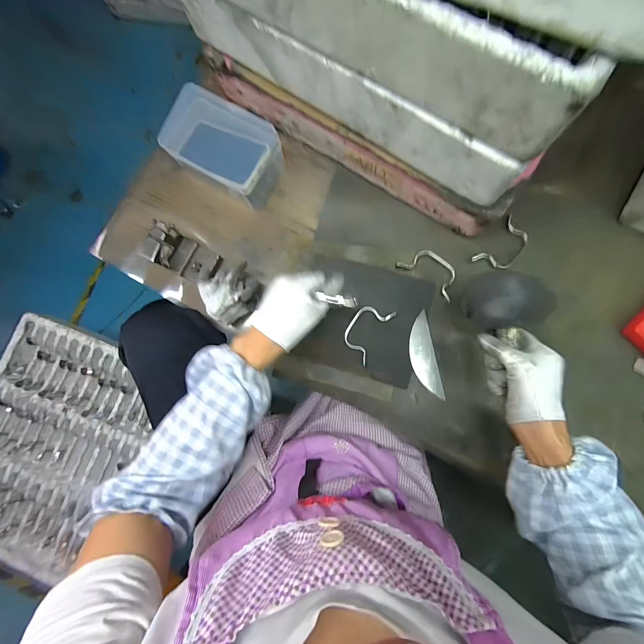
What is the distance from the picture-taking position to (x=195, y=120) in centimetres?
50.3

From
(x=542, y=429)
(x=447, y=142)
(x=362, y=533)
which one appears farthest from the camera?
(x=447, y=142)

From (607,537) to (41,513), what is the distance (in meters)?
1.100

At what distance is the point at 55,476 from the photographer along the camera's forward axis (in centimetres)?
73.2

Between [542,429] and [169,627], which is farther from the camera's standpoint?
[542,429]

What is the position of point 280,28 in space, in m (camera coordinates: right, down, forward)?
(-0.051, -0.360, 0.365)

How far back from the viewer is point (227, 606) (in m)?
0.210

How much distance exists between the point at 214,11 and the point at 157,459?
588 mm

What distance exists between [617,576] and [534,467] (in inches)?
4.24

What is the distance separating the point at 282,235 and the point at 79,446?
0.756 meters

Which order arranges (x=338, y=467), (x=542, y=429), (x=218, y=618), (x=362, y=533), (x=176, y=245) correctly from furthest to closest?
1. (x=176, y=245)
2. (x=338, y=467)
3. (x=542, y=429)
4. (x=362, y=533)
5. (x=218, y=618)

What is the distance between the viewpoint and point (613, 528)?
29.6 cm

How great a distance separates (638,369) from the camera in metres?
0.461

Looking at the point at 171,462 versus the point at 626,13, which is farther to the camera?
the point at 171,462

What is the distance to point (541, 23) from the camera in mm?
240

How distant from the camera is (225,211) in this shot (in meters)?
0.539

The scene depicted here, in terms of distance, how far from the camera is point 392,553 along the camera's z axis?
240 mm

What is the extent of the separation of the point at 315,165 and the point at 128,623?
0.620 metres

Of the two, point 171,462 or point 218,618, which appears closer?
point 218,618

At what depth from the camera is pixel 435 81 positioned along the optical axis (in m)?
0.305

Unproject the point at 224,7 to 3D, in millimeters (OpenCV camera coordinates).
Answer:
(-129, -419, 397)

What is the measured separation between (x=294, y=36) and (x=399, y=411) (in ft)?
1.735

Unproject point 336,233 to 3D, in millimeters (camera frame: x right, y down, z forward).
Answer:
(26, -155, 520)
